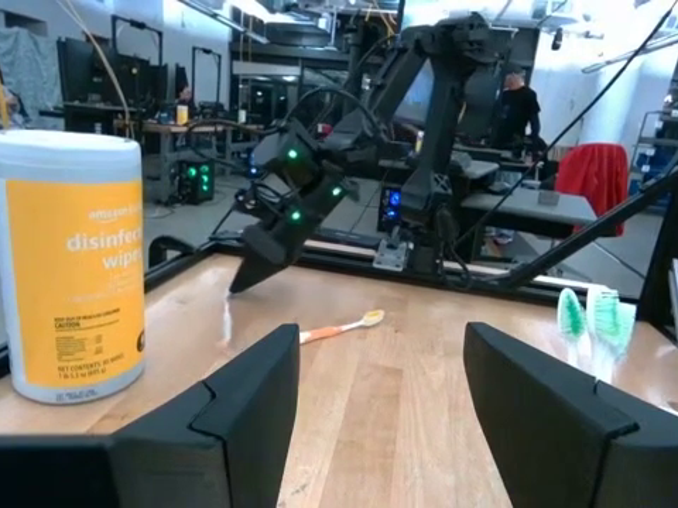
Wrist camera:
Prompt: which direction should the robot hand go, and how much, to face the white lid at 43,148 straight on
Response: 0.215 meters to the left, 0.020 meters up

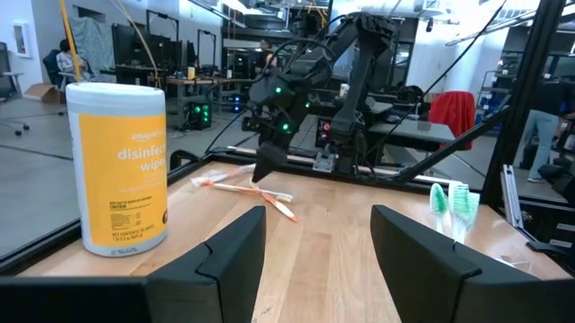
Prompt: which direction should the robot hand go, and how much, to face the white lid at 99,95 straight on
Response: 0.219 meters to the left, 0.019 meters up

